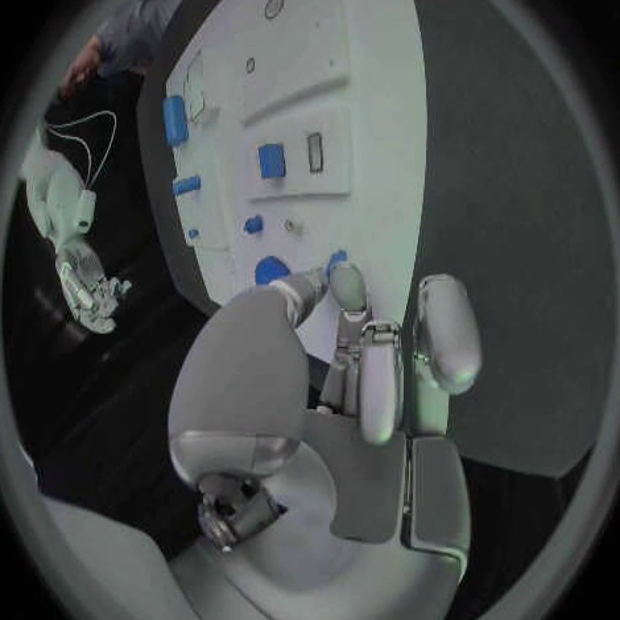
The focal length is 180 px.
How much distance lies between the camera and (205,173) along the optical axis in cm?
18.6

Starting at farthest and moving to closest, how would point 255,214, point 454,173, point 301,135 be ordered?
point 255,214 > point 301,135 > point 454,173

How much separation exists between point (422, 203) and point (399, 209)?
0.057 feet

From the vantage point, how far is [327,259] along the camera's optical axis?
0.510 feet

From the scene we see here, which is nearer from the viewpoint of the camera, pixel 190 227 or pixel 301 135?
pixel 301 135

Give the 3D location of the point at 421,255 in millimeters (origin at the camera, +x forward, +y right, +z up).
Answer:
(114, 82, 32)

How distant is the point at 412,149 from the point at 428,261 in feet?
0.213

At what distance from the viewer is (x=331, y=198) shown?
130 mm

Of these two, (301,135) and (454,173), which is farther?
(301,135)

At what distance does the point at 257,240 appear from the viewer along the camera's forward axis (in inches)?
7.60

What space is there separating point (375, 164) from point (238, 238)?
172 millimetres

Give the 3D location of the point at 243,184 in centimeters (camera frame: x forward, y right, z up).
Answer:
(16.3, -7.1, 10.7)

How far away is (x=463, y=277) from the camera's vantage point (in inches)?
3.97

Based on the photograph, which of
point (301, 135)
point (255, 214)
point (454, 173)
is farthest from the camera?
point (255, 214)

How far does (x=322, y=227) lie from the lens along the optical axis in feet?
0.477

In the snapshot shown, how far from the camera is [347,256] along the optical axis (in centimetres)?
14.5

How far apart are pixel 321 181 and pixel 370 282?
0.252 feet

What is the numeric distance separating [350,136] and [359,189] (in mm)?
32

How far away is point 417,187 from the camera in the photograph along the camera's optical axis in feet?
0.310

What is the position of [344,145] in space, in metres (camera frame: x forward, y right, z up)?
(0.103, 0.024, 0.092)

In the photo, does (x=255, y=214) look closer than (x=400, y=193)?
No

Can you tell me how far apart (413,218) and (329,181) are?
6.5 cm

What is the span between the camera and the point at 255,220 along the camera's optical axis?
173 mm
